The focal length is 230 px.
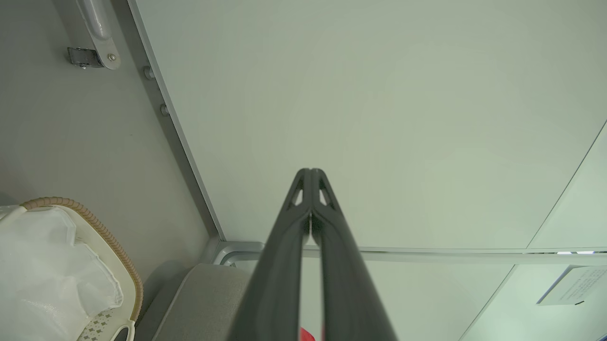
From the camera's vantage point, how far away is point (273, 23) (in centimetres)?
49.6

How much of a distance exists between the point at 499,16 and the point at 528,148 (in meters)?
0.35

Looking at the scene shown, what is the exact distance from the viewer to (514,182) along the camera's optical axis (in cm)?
63.3

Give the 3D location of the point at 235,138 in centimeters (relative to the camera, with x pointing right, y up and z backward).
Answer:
(-19.6, 7.1, -66.0)

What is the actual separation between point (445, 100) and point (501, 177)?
305 mm

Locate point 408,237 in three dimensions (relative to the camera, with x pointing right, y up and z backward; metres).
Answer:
(0.371, -0.268, -0.815)

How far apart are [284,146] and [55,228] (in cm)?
48.3

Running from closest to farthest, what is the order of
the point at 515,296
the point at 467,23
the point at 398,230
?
1. the point at 467,23
2. the point at 398,230
3. the point at 515,296

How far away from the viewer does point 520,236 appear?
748mm

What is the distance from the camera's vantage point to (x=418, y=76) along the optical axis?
51.8cm

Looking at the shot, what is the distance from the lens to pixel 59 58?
16.16 inches

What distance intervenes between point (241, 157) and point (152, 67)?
0.33 m

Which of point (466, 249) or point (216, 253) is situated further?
point (216, 253)

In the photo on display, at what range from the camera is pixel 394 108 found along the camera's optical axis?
1.857 ft

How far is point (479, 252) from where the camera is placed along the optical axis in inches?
32.04

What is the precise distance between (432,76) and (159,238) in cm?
83.9

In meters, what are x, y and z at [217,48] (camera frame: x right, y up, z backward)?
(-0.201, 0.270, -0.533)

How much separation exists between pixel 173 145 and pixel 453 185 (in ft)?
2.84

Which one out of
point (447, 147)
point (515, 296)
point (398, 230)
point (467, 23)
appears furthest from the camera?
point (515, 296)

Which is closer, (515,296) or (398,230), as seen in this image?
(398,230)

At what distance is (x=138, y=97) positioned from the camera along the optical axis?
0.60 metres

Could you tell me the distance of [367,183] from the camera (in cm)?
70.3

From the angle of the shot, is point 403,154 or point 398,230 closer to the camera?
point 403,154
